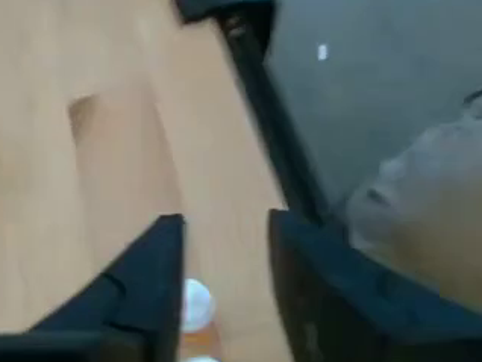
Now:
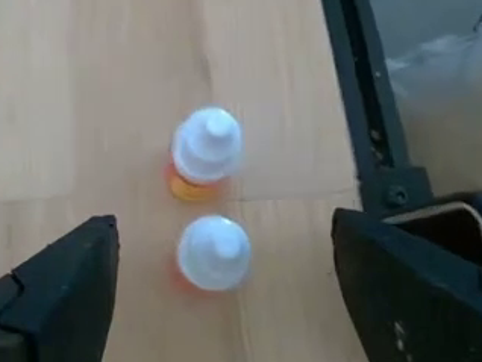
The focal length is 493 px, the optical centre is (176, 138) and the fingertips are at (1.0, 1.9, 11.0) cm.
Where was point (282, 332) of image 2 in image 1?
out of view
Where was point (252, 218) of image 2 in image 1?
[234, 352]
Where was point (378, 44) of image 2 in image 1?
[319, 187]
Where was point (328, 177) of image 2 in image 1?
[270, 306]
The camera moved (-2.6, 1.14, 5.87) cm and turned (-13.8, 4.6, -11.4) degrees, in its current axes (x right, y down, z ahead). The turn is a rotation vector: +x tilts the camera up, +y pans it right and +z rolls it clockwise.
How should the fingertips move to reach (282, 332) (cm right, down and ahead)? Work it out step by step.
Same point in image 1: out of view, so can't triangulate
Depth ≈ 14.6 cm
Right of the camera = (x - centre x) * depth / focal length = (282 - 176) * 14.6 / 493 = 3.1 cm
Down from the camera = (y - centre y) * depth / focal length = (332 - 138) * 14.6 / 493 = 5.7 cm
Offset = (right, down, depth) - fingertips = (3.1, 5.7, 14.6) - (1.0, 1.9, 11.0) = (2.1, 3.8, 3.6) cm
Would the fingertips close on that exact spot? no
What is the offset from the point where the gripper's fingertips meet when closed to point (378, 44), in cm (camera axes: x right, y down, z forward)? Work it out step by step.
Same point in image 1: (319, 187)
Lens distortion: small
Corrected for the turn = (319, 187) rotated by (13.8, -4.6, 11.4) degrees = (276, 92)
Shift in x = 276 - 378 = -102 px
Pixels from centre = 276 - 176 = 100 px
Depth = (focal length * move right - pixels from centre * move ahead) / shift = (493 * (-2.6) - 100 * 5.87) / (-102) = (-1281.8 - 587) / (-102) = -1868.8 / (-102) = 18.3 cm
Right of the camera = (x - centre x) * depth / focal length = (378 - 176) * 18.3 / 493 = 7.5 cm
Down from the camera = (y - centre y) * depth / focal length = (44 - 138) * 18.3 / 493 = -3.5 cm
Offset = (right, down, depth) - fingertips = (7.5, -3.5, 18.3) - (1.0, 1.9, 11.0) = (6.5, -5.4, 7.3) cm
Would the fingertips close on that exact spot? no
